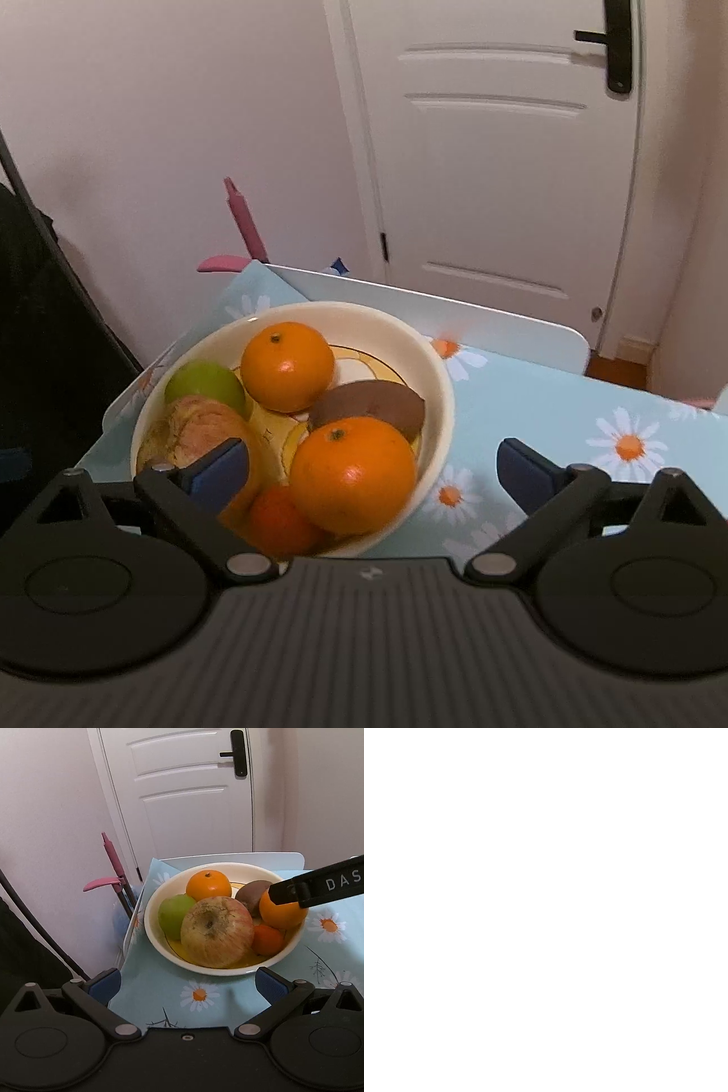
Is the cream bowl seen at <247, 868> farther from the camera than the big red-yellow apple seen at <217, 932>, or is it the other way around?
The cream bowl is more distant.
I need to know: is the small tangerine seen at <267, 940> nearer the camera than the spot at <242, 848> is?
Yes.
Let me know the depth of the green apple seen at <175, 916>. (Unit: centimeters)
It's 23.6 cm away.
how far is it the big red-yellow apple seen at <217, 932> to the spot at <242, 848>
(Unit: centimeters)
119.6 cm or so.
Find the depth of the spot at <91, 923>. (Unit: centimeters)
It's 93.9 cm away.
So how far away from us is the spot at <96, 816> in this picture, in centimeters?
That's 98.3 cm.
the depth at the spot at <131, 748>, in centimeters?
87.1 cm or so.
